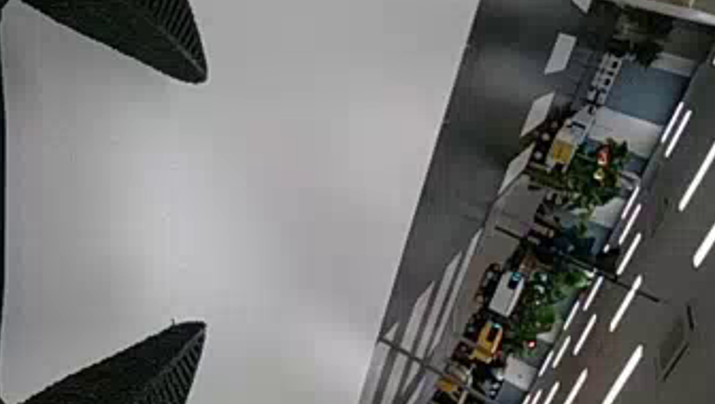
Which of the surface at (256, 60) or the surface at (211, 288) is the shorter distance from the camera?
the surface at (256, 60)
Which of the surface at (339, 400) or the surface at (499, 258) is the shorter distance from the camera?
the surface at (339, 400)
Which of the surface at (562, 141) or the surface at (667, 379) is the shorter distance from the camera?
the surface at (667, 379)
Estimate the distance between the camera and the surface at (645, 273). Report lengths in feet.
23.4 feet
What's the as-the-crow-flies distance from the surface at (499, 258) to the surface at (645, 273)? Report lengths in feet.
7.9 feet
What's the straight distance from the surface at (339, 400) over to the surface at (562, 141)? Report lengths in feet.
26.2 feet
